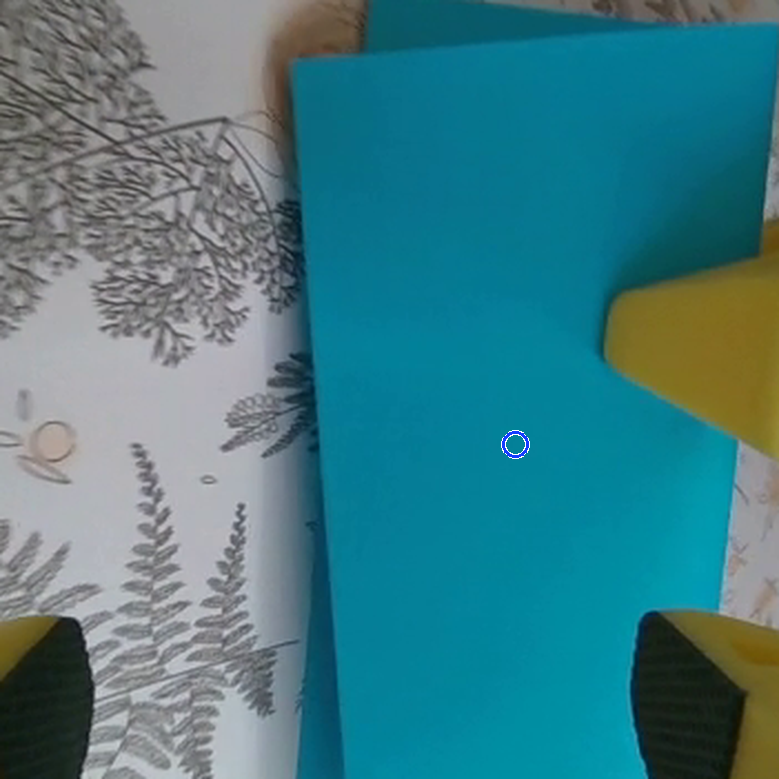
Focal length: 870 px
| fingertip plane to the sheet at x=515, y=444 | 77mm |
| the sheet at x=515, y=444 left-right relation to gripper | Right |
